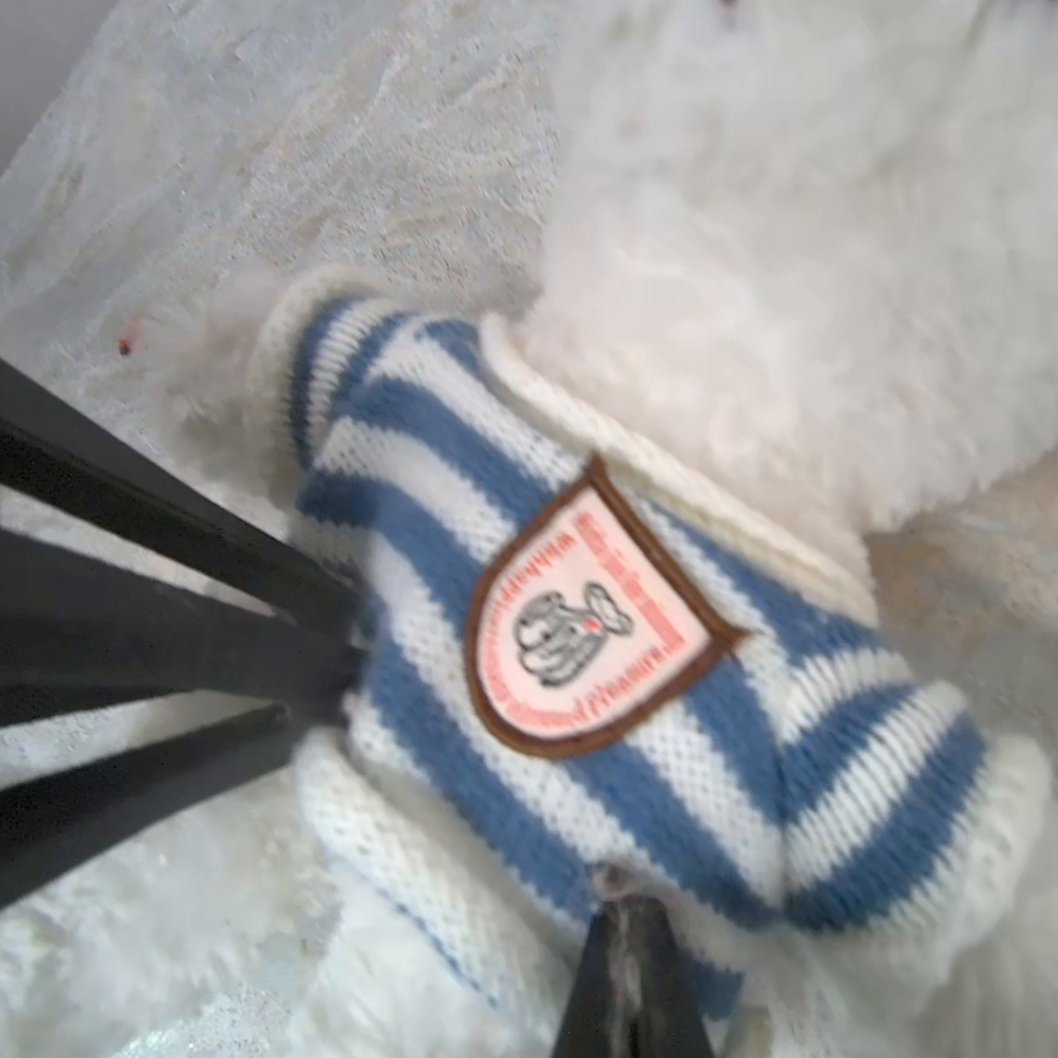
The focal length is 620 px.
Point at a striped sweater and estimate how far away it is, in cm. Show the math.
Pixel: (812, 798)
Edge pixels: (412, 919), (724, 494)
Span in pixels = √((724 - 412)² + (919 - 494)²) = 527 px
Actual span ≈ 7.2 cm
Distance from the camera = focal length × actual span / span in pixels = 620 × 7.2 / 527 = 8.5 cm
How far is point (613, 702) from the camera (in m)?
0.087
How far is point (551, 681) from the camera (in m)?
0.089
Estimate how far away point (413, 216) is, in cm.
24.4
